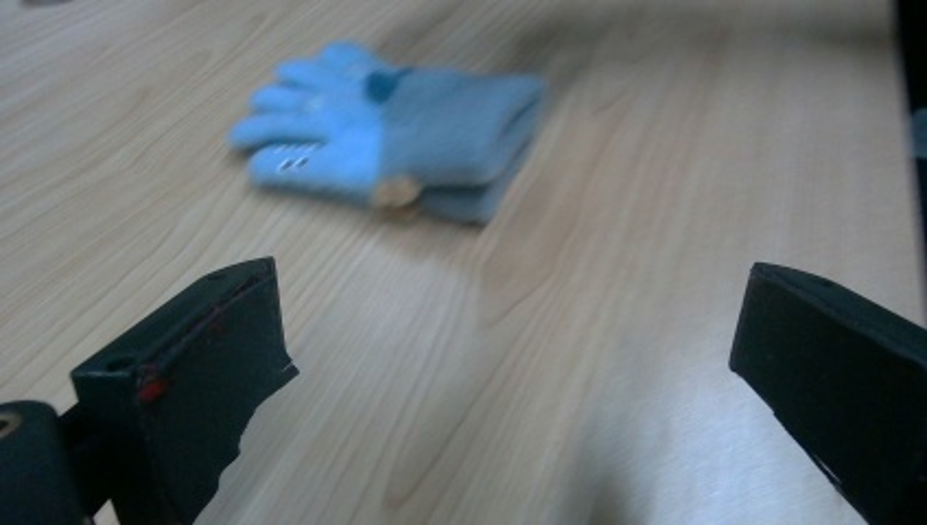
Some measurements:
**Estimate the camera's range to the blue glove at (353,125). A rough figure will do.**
Around 20 centimetres.

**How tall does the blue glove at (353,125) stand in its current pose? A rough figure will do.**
Around 3 centimetres.

